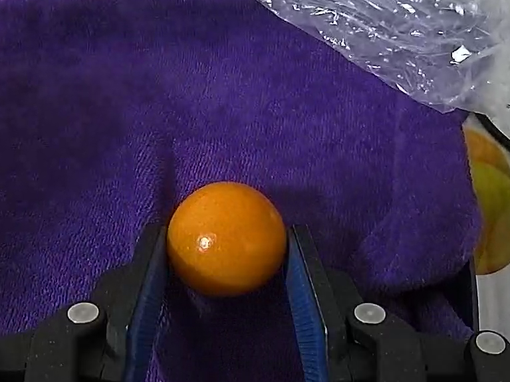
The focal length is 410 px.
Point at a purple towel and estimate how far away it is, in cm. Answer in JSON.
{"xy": [50, 121], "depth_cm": 17.4}
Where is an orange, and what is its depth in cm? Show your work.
Location: (224, 236)
Edges: (167, 239), (285, 239)
Size in the image = 285 - 167 = 118 px
True size ≈ 3.2 cm
Depth = focal length · true size / size in the image = 410 · 3.2 / 118 = 11.1 cm
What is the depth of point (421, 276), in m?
0.098
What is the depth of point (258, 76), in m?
0.169
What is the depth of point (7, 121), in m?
0.177
